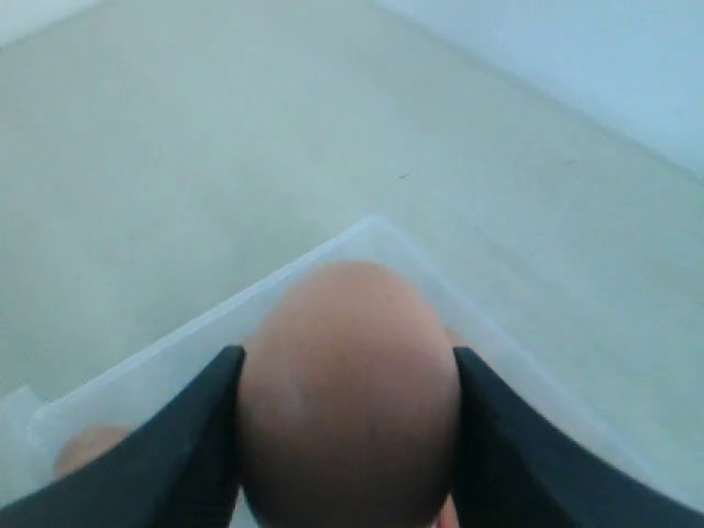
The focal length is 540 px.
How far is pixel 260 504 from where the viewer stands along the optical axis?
94mm

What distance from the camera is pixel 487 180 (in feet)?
1.547

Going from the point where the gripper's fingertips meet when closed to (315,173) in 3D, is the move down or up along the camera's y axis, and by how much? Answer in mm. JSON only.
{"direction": "up", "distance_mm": 93}

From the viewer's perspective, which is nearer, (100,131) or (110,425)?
(110,425)

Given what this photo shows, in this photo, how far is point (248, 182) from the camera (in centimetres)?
48.6

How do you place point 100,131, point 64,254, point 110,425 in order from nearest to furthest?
point 110,425 < point 64,254 < point 100,131

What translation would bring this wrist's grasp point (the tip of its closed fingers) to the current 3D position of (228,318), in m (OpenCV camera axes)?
(-0.073, 0.014, 0.206)

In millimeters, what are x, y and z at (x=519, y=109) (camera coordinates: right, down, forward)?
(163, -127, 525)

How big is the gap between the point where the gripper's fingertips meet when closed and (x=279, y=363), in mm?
30

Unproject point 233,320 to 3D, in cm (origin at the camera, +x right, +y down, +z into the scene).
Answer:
(-7.1, 4.8, 32.9)

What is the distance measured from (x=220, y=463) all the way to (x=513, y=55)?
0.487 meters

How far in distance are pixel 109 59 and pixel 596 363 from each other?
587mm

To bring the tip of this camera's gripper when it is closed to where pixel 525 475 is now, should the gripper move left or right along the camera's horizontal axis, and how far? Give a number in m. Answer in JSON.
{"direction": "right", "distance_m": 0.024}

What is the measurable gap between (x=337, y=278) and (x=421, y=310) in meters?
0.018

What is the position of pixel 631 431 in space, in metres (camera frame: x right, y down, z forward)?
(0.171, 0.115, 0.332)

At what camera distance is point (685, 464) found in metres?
0.318

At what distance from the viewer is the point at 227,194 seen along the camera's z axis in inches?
18.80

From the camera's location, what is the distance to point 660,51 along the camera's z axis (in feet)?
1.308

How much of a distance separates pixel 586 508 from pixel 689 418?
0.335 m

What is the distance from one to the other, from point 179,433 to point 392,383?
1.35 inches

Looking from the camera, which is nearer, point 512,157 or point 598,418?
point 598,418

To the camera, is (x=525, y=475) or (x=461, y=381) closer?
(x=525, y=475)

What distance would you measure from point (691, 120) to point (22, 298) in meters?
0.525

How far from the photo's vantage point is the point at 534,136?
1.643 ft

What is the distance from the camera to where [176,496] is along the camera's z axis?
7.1 cm

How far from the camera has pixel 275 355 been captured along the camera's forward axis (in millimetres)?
96

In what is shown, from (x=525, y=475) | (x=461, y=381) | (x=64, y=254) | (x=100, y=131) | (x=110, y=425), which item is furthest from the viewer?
(x=100, y=131)
